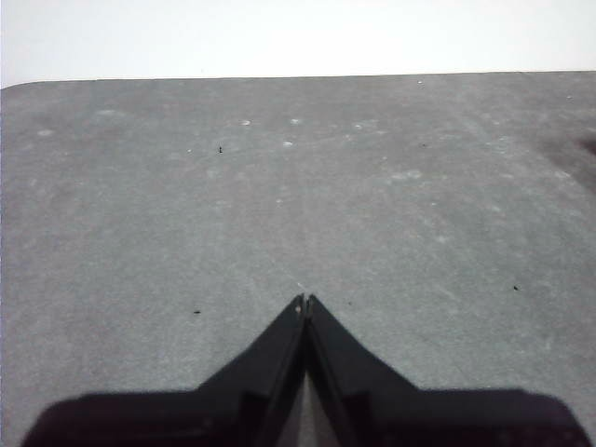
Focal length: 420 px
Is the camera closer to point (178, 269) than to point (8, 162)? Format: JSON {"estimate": true}
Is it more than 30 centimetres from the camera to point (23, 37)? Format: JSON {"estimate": true}
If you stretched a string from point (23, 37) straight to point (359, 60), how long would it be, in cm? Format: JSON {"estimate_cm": 51.4}
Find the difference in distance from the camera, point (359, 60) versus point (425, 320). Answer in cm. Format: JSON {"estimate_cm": 42.6}
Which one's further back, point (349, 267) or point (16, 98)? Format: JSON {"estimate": "point (16, 98)"}
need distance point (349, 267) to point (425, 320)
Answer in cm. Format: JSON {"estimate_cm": 6.7}
